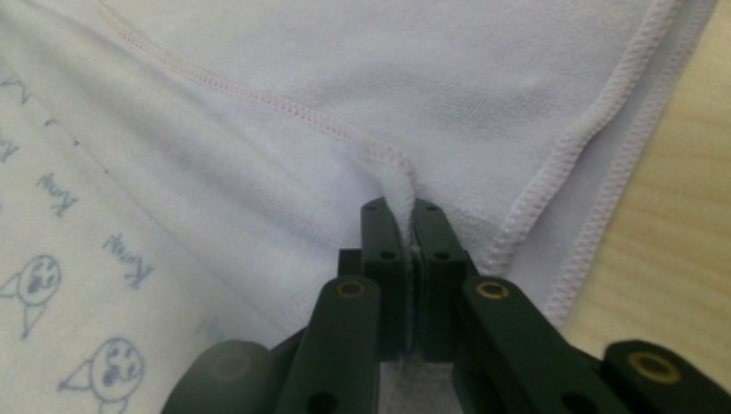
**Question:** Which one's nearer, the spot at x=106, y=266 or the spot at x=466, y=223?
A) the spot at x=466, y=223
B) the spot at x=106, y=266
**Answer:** A

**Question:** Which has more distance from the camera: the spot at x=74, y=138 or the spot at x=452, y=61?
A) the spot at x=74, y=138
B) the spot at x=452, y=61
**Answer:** A

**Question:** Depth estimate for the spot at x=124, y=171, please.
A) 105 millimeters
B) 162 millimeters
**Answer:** B

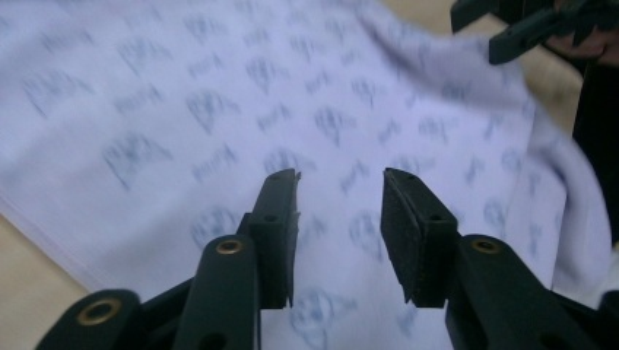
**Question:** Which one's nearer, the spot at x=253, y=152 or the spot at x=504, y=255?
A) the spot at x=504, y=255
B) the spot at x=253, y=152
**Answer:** A

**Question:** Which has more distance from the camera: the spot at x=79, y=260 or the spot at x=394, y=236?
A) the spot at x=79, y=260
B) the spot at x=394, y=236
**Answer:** A

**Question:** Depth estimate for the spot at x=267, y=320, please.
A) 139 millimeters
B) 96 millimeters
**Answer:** A

